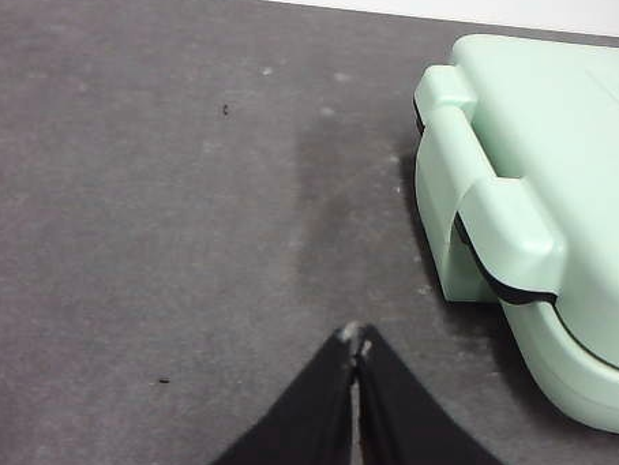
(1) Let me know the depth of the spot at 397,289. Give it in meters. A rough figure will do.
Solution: 0.31 m from the camera.
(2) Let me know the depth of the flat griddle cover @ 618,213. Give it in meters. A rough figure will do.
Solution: 0.22 m from the camera.
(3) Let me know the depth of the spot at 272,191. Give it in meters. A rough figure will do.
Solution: 0.38 m from the camera.
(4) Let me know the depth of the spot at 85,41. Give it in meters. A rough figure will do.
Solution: 0.53 m from the camera.
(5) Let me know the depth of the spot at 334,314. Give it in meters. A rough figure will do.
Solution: 0.30 m from the camera.
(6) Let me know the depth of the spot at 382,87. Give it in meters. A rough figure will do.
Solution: 0.52 m from the camera.
